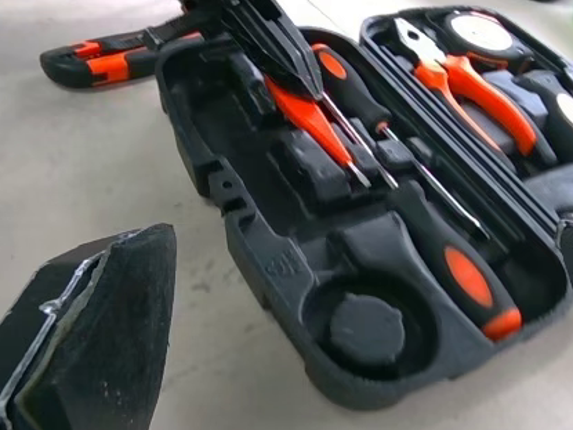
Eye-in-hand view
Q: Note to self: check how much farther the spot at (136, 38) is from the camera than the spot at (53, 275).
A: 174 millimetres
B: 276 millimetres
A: B: 276 millimetres
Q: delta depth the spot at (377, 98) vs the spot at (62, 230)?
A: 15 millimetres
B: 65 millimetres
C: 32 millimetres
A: B: 65 millimetres
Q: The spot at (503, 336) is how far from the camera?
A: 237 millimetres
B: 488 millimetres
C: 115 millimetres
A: A: 237 millimetres
